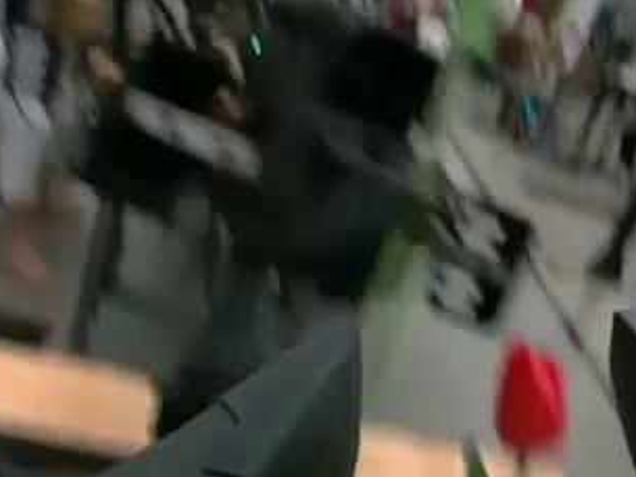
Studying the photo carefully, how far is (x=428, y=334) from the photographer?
2.830m

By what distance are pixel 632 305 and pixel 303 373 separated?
390.6cm

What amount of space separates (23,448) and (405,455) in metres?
0.350

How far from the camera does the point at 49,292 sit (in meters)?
2.260

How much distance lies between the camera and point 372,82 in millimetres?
291

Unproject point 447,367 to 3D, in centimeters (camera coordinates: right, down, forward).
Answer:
(51.4, 50.8, 263.4)

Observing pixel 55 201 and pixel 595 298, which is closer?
pixel 55 201

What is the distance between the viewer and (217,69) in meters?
0.262

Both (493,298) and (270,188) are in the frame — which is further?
(493,298)

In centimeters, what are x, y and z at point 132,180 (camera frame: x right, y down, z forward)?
(-6.5, -2.1, 25.5)

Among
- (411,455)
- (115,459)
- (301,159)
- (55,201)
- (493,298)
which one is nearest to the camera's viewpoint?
(301,159)

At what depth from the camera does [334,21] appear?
0.319m

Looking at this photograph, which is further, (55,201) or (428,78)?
(55,201)

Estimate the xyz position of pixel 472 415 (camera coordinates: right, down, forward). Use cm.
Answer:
(55.8, 63.7, 239.4)

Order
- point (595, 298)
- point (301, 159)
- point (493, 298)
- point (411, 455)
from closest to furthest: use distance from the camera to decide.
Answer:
1. point (301, 159)
2. point (493, 298)
3. point (411, 455)
4. point (595, 298)

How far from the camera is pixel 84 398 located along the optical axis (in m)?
0.662

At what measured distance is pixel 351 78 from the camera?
0.294m

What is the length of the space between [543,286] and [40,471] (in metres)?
3.286

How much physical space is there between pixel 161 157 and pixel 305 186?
0.053 metres

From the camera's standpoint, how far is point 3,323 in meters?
2.069

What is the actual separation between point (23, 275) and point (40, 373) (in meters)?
1.751

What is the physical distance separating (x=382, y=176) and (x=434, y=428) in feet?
7.156

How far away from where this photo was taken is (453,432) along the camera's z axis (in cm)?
228.5
